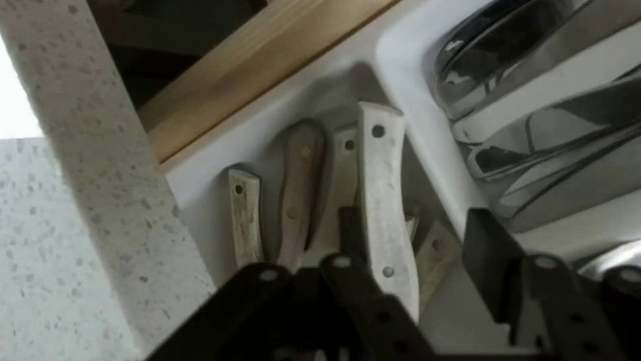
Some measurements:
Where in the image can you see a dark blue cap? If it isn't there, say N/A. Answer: N/A
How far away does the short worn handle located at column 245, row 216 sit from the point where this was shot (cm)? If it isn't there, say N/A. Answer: Roughly 28.6 centimetres.
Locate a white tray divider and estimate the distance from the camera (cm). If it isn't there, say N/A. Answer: column 424, row 149, 21.9 centimetres
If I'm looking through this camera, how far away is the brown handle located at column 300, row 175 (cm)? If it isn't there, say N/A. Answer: It's 26.7 centimetres away.
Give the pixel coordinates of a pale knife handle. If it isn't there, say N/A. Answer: column 383, row 202
